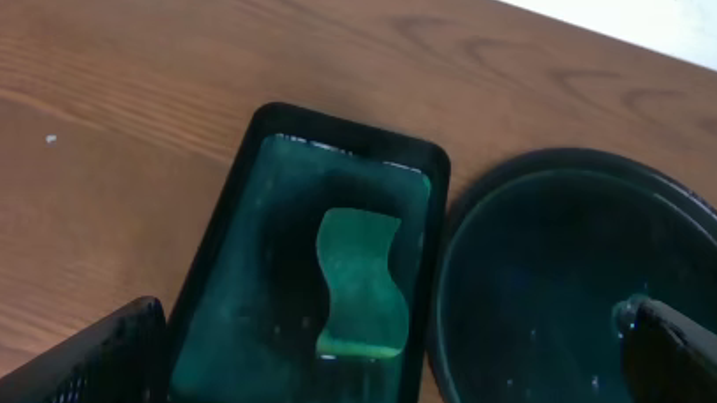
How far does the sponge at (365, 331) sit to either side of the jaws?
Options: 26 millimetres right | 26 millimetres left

26 millimetres left

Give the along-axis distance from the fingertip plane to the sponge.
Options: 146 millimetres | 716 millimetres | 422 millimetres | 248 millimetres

248 millimetres

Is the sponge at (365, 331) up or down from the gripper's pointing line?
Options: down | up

down

